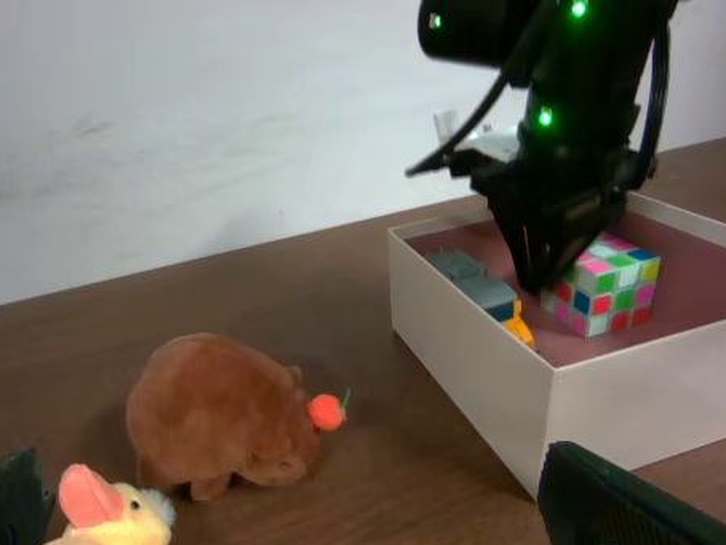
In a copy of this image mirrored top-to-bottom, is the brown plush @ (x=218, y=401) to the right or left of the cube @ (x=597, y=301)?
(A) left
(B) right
(A)
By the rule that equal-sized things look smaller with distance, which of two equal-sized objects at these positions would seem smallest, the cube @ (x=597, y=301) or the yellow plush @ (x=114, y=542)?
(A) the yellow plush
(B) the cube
(B)
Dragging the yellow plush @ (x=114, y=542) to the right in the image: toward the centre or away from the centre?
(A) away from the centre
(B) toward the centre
(B)
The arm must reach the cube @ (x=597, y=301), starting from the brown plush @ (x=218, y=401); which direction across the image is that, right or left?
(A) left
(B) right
(B)
